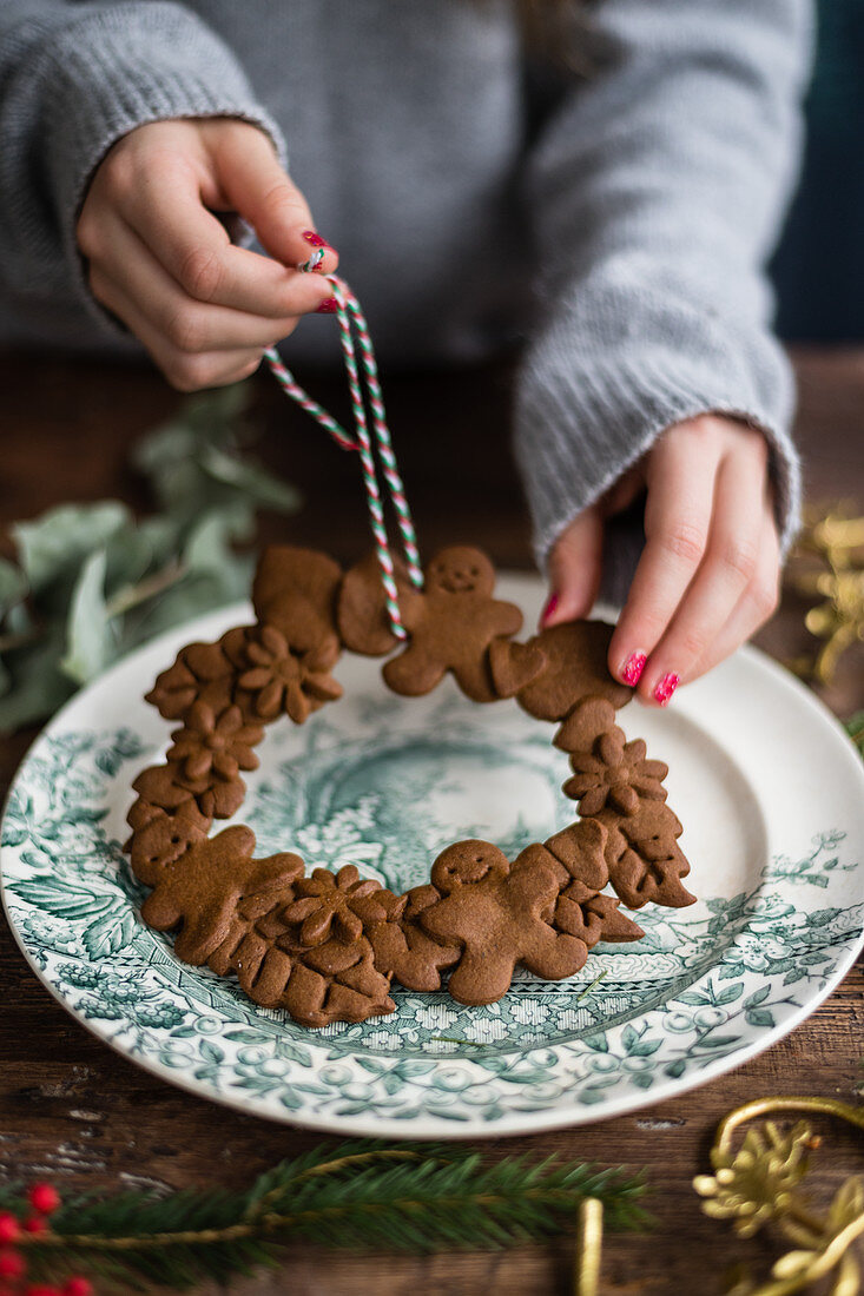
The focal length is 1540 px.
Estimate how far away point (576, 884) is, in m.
0.451
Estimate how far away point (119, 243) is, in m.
0.495
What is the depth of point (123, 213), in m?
0.492
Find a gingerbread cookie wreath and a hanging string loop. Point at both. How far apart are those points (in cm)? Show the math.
Gingerbread cookie wreath: pixel (468, 881), depth ≈ 45.4 cm
Hanging string loop: pixel (361, 436), depth ≈ 50.1 cm
Offset in the image plane ≈ 14.2 cm
Depth offset = 50.1 − 45.4 = 4.7 cm
Distance = √(offset in the image plane² + depth offset²) = √(14.2² + 4.7²) = 15.0 cm
